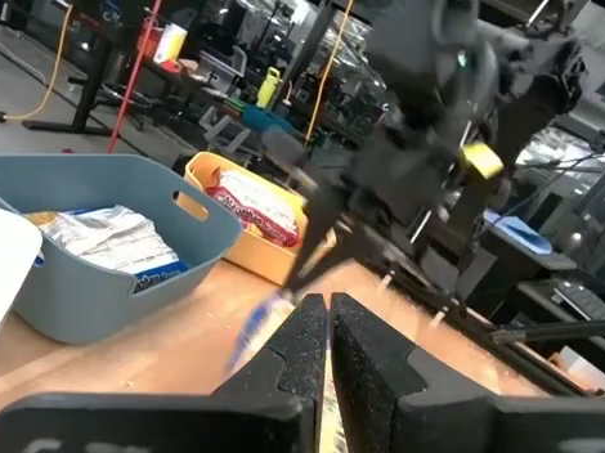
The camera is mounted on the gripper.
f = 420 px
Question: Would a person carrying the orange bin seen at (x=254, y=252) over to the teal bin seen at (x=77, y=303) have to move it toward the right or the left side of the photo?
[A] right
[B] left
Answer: [B]

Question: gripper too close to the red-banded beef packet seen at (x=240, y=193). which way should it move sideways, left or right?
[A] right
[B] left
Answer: [A]

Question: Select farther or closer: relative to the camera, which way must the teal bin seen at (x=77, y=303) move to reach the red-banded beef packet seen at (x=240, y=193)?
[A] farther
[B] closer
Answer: [A]

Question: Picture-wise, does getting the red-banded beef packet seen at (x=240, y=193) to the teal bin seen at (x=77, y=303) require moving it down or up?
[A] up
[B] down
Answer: [B]

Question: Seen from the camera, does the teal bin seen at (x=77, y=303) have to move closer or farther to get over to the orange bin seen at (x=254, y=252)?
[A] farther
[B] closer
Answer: [A]

